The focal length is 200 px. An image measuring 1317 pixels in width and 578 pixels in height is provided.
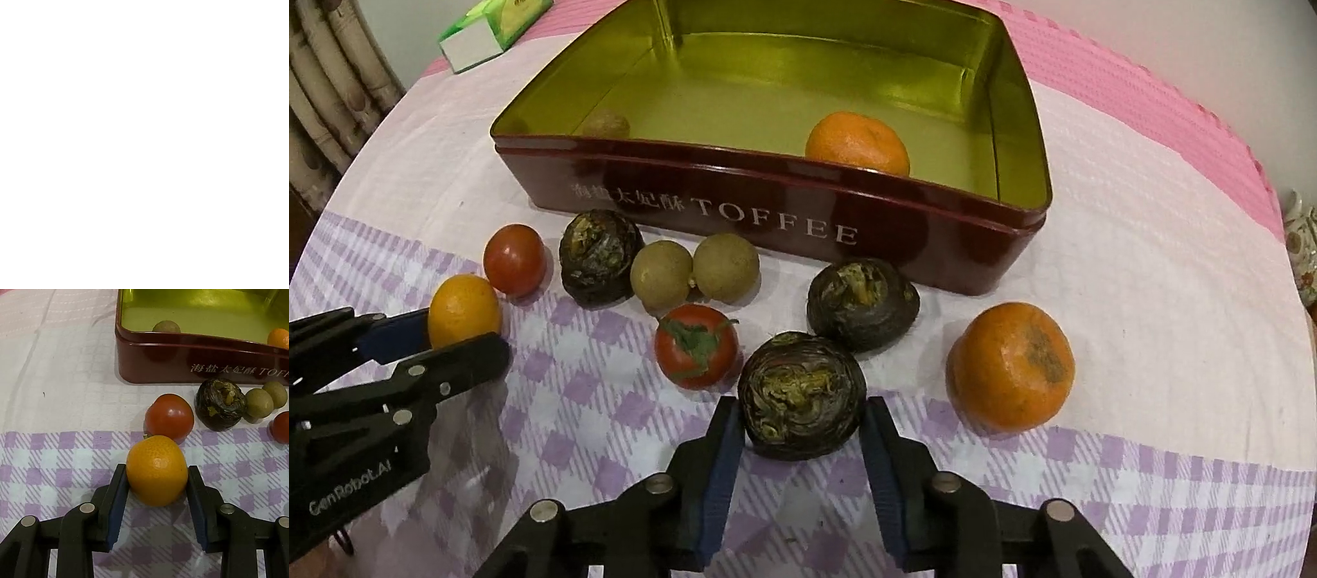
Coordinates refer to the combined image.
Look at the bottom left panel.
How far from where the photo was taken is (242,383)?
159 mm

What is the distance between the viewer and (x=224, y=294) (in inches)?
8.29

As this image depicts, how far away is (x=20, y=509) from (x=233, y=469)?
0.159 m

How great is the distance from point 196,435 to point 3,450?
15.2cm

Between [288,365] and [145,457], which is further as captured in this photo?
[288,365]

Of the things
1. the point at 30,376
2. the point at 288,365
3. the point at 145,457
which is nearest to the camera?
the point at 145,457

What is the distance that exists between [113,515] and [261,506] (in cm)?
11.1

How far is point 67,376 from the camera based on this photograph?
15.6 cm

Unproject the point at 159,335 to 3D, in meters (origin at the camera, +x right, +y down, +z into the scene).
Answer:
(0.008, -0.059, 0.110)

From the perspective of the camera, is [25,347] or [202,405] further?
[25,347]

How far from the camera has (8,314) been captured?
0.624ft

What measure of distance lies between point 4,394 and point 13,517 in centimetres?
10.7

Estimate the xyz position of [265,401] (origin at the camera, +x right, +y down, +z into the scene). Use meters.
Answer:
(0.092, -0.023, 0.131)

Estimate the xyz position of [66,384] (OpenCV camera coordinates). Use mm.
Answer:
(-65, -39, 153)

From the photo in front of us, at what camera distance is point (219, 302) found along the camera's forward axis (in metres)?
0.203

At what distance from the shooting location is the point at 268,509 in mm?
124

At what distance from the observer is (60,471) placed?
0.130m

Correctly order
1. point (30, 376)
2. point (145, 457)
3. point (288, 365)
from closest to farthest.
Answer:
point (145, 457) → point (288, 365) → point (30, 376)

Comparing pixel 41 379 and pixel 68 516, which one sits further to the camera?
pixel 41 379

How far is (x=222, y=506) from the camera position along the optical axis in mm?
79

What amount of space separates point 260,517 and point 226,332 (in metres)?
0.184

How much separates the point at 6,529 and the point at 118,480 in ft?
0.343

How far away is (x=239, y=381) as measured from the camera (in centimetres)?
15.5
